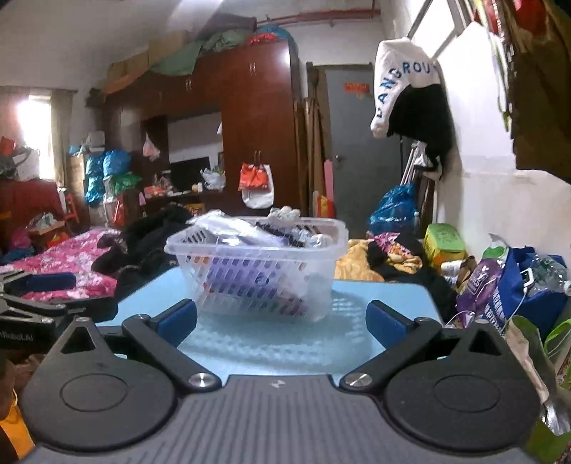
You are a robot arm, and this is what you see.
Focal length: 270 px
Prompt: Please verify whether the lens is less than 2m from the spot at 92,268. Return a boolean.
Response: true

Prompt: Is it more than 0.54m from the camera to the pink flowered cover at pixel 60,264? Return a boolean.
Response: true

Prompt: Which sits closer to the camera, the spot at 318,100 or the spot at 232,227, in this frame? Answer in a sentence.
Response: It's the spot at 232,227.

